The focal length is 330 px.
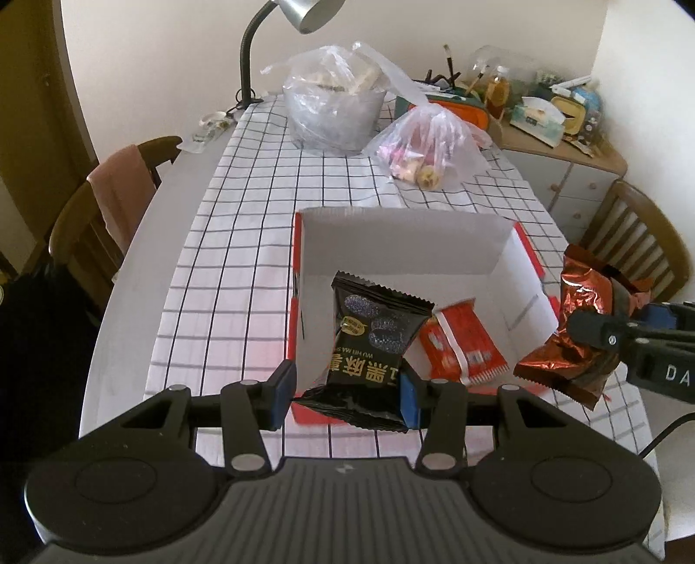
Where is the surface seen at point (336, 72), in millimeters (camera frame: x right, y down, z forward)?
(-15, -420, 528)

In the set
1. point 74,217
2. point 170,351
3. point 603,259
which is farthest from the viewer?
point 603,259

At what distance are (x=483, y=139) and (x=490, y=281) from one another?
11.88 inches

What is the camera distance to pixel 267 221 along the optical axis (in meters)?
0.48

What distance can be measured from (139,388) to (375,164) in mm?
550

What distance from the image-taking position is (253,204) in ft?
1.68

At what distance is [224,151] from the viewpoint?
63.0 cm

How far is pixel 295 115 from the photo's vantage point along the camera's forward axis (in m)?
0.58

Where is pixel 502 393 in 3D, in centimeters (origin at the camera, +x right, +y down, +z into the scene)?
(4.8, 3.1, 8.6)

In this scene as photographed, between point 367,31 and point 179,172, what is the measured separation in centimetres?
65.8

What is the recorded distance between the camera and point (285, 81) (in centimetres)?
56.5

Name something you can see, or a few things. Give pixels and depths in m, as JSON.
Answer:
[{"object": "red box", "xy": [527, 256], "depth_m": 0.339}, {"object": "black packet", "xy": [373, 342], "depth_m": 0.136}]

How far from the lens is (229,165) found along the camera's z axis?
1.907 feet

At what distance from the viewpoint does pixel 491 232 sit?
378 mm

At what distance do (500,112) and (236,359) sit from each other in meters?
0.89

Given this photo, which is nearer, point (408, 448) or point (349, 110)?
point (408, 448)

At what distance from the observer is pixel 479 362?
326 mm

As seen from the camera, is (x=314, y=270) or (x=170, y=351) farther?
(x=314, y=270)
